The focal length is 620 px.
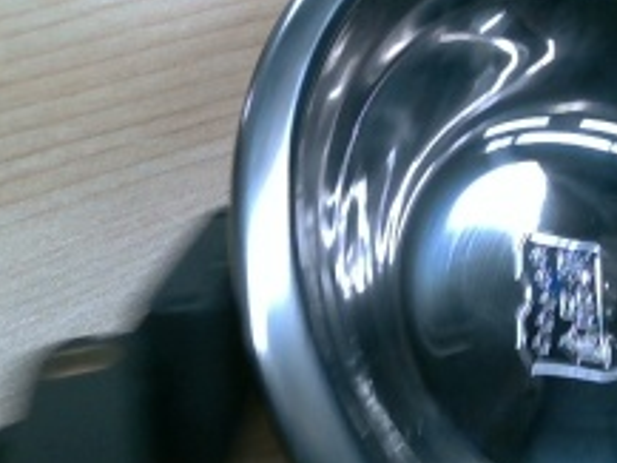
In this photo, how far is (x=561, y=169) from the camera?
0.340 feet

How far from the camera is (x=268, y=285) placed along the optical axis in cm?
6.1

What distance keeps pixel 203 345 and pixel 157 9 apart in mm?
94

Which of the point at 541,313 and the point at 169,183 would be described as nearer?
the point at 541,313

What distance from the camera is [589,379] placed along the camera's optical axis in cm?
8.8

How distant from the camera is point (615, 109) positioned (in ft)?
0.34

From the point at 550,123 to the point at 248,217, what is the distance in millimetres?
68

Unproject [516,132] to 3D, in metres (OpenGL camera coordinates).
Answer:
(0.037, 0.018, -0.105)

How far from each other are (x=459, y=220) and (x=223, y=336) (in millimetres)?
45

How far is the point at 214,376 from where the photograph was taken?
7.2cm

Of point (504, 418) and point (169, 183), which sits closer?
point (504, 418)

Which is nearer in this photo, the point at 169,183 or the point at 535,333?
the point at 535,333

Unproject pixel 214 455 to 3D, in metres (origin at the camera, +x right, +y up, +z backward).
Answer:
(-0.010, -0.026, -0.073)

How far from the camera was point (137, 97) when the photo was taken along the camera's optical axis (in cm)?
13.0

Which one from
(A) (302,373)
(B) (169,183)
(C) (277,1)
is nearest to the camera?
(A) (302,373)

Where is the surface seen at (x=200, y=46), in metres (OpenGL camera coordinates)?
(-0.023, 0.040, -0.137)

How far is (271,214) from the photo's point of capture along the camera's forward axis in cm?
6.3

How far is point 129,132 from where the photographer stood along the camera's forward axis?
0.13 m

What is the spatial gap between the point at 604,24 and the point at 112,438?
0.09m

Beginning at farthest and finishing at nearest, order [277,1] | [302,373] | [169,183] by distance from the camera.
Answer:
[277,1] → [169,183] → [302,373]

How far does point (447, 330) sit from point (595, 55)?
0.176 ft

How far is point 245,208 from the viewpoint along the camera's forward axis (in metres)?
0.06

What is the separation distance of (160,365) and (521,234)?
0.193ft
